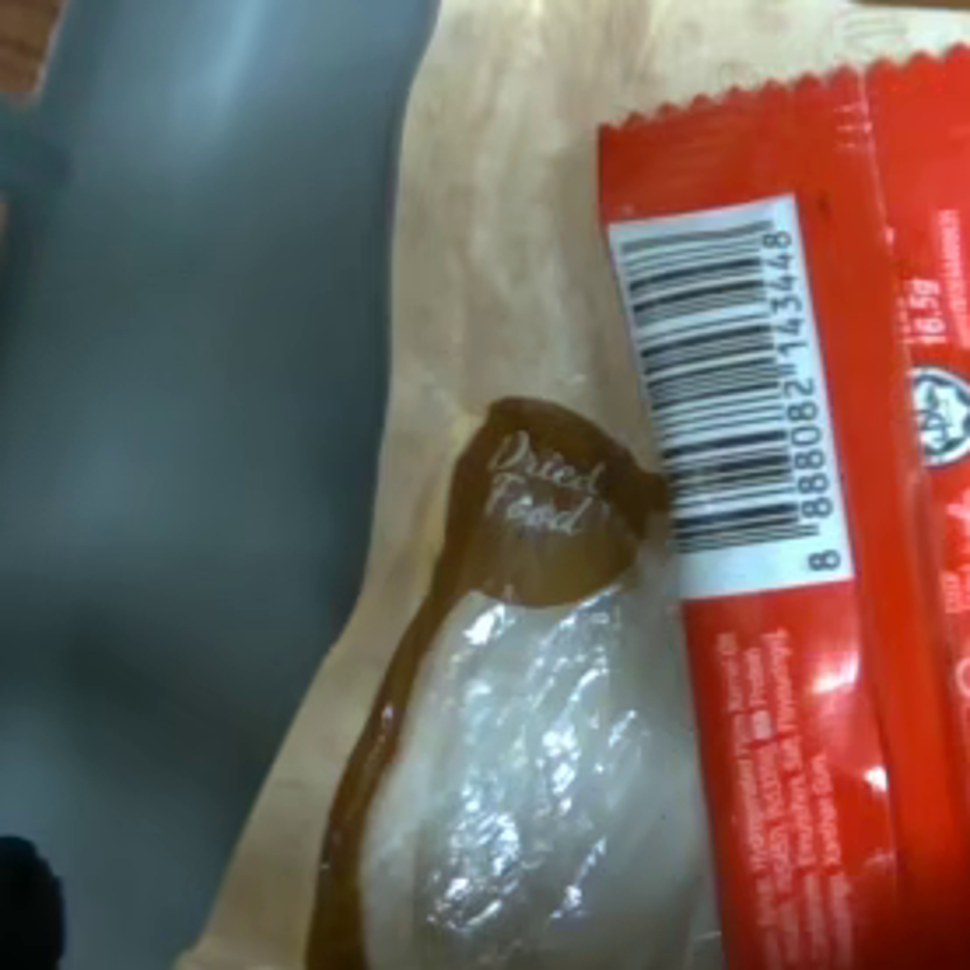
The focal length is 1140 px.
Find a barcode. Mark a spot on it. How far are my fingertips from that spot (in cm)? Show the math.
Where the fingertips would meet: pixel (546, 904), depth: about 9.5 cm
Barcode: pixel (712, 271), depth: about 8.6 cm
Ahead = object depth - fingertip depth = 8.6 - 9.5 = -0.9 cm
Right of the fingertips: about 1.3 cm
Down from the fingertips: about -5.1 cm
Distance = sqrt(ahead^2 + right^2 + down^2) = sqrt((-0.9)^2 + 1.3^2 + (-5.1)^2) = 5.3 cm
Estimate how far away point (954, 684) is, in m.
0.083
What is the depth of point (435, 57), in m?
0.115
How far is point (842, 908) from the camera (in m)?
0.084
